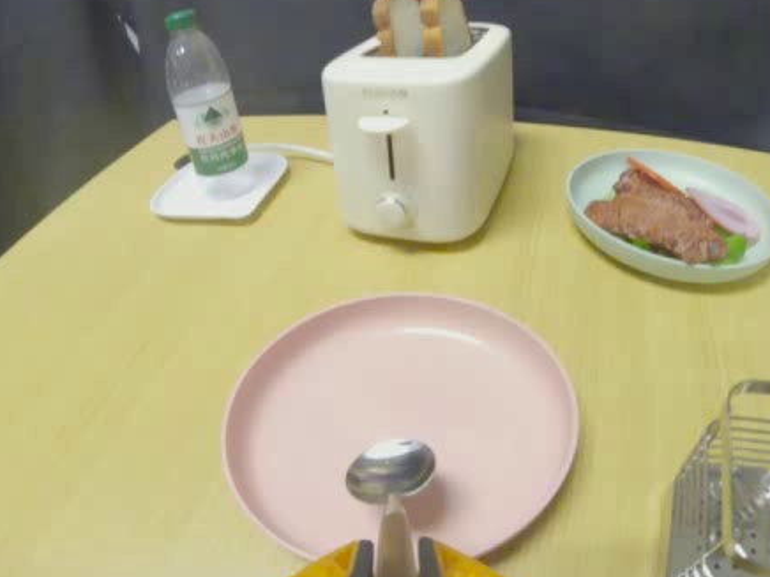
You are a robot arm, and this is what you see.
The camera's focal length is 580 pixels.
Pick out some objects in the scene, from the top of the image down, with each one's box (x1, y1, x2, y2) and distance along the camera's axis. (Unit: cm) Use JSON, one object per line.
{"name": "plastic water bottle", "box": [166, 9, 256, 199], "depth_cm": 48.1}
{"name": "white toaster", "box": [321, 21, 514, 242], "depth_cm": 40.9}
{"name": "cooked meat", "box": [585, 169, 728, 265], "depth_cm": 44.5}
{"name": "pink plate", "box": [223, 295, 579, 558], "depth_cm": 34.8}

